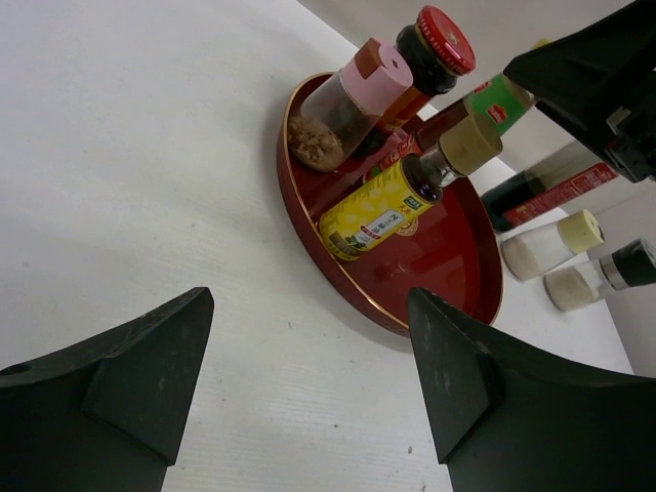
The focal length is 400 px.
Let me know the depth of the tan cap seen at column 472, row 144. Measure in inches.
I'd say 8.7 in.

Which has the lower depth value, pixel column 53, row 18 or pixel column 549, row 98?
Pixel column 549, row 98 is closest.

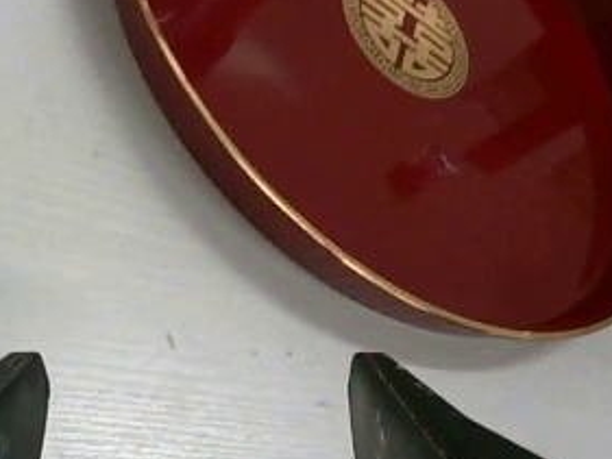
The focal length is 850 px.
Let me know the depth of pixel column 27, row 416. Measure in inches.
I'd say 5.3 in.

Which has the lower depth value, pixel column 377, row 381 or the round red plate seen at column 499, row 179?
Pixel column 377, row 381 is closest.

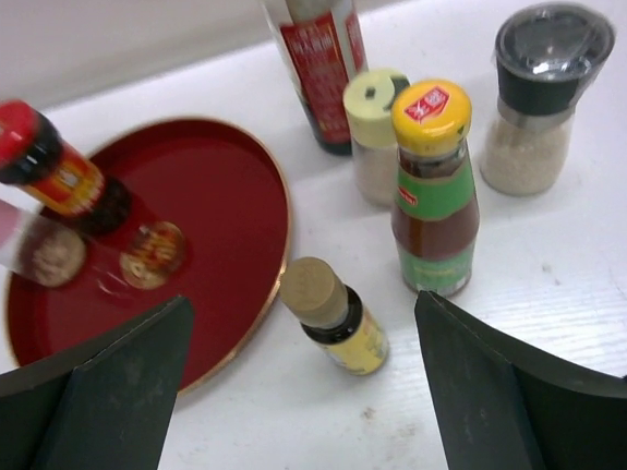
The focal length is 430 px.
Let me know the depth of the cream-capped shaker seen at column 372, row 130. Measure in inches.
I'd say 11.8 in.

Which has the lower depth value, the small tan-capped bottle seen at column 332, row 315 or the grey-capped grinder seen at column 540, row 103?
The small tan-capped bottle is closest.

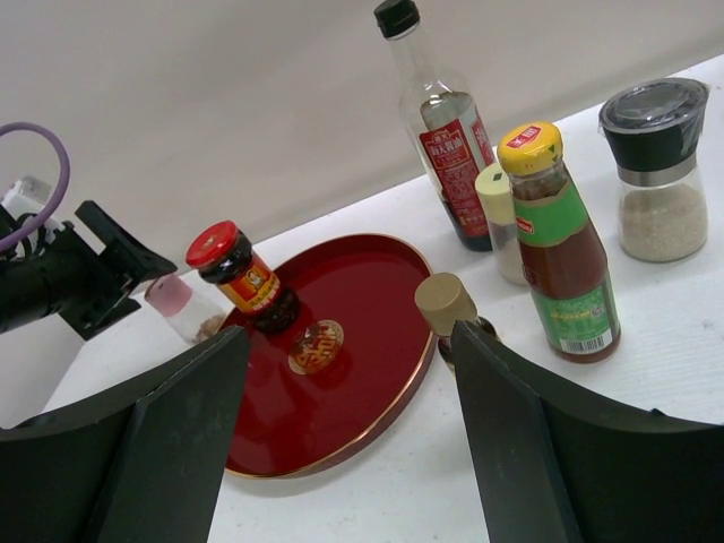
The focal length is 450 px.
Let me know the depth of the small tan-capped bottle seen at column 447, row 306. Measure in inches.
I'd say 9.4 in.

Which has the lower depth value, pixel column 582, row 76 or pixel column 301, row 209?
Pixel column 582, row 76 is closest.

